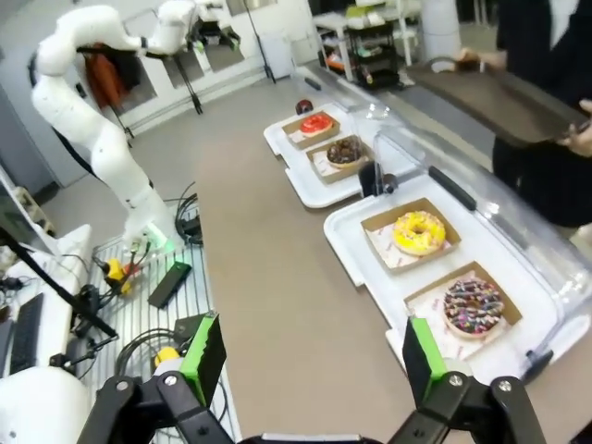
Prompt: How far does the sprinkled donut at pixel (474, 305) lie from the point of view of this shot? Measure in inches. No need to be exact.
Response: 17 in

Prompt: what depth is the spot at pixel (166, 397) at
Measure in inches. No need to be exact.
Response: 4 in

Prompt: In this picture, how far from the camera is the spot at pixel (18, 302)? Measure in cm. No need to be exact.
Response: 91 cm

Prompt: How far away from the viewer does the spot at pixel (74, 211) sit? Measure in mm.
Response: 3066 mm

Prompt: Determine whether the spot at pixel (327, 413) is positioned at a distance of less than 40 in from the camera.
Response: yes

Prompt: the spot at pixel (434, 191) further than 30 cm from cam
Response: yes

